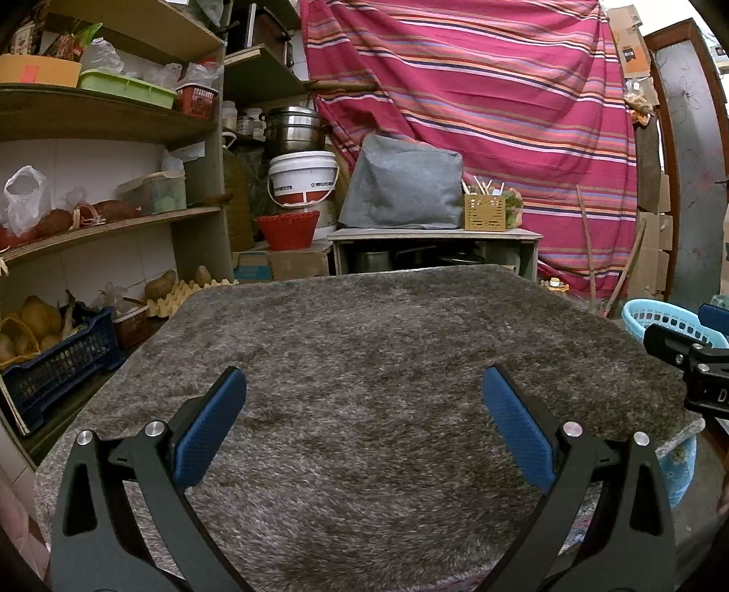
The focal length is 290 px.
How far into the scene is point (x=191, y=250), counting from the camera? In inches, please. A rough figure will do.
36

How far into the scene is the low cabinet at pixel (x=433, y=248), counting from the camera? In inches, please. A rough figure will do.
44

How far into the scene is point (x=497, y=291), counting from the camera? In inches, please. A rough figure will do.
20

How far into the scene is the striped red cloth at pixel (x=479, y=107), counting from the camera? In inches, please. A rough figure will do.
43

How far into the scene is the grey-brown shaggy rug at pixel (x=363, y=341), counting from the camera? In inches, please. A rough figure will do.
14

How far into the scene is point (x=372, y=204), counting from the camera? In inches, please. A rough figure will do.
44

